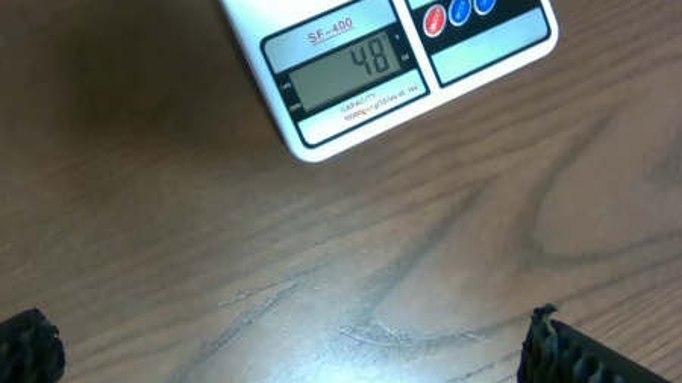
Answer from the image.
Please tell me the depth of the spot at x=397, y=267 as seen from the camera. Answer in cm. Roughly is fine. 25 centimetres
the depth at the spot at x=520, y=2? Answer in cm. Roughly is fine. 25 centimetres
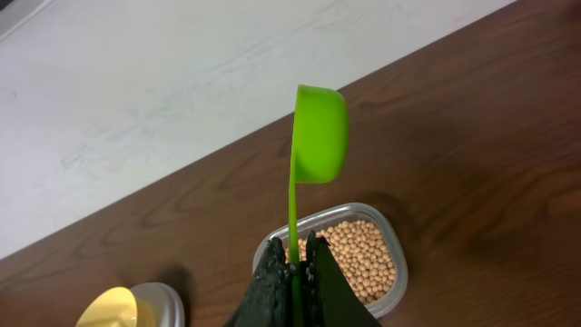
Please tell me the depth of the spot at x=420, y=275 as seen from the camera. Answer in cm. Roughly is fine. 32 centimetres
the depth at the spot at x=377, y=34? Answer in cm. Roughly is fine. 52 centimetres
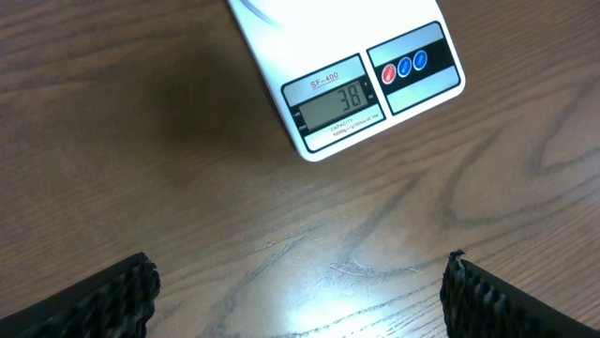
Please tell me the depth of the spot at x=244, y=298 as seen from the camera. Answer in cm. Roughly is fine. 23 centimetres
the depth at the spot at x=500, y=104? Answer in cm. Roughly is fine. 27 centimetres
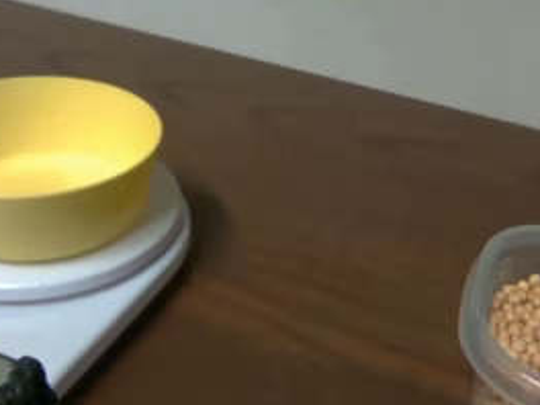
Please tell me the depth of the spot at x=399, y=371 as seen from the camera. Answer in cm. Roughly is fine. 33 centimetres
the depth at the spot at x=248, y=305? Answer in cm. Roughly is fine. 37 centimetres
